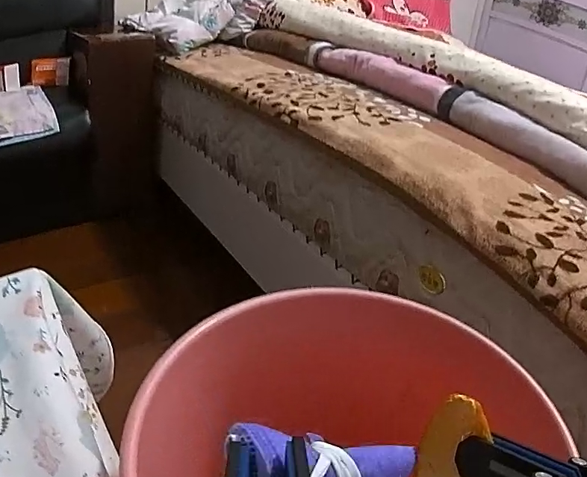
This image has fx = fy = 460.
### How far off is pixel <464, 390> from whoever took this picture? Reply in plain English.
About 0.259 m from the camera.

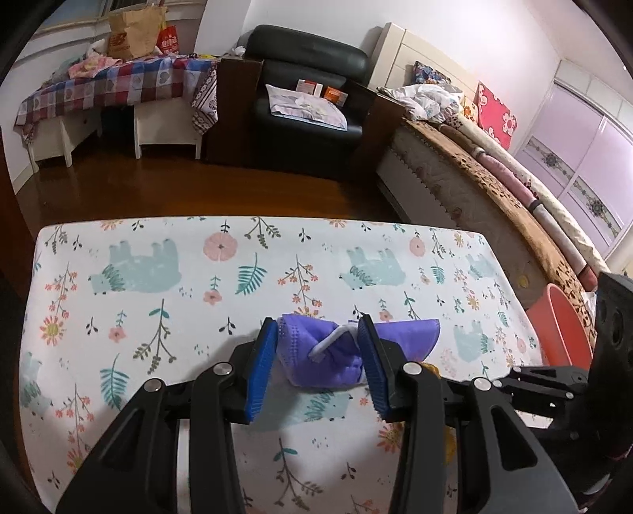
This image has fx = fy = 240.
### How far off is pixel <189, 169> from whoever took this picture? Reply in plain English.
About 0.996 m from the camera.

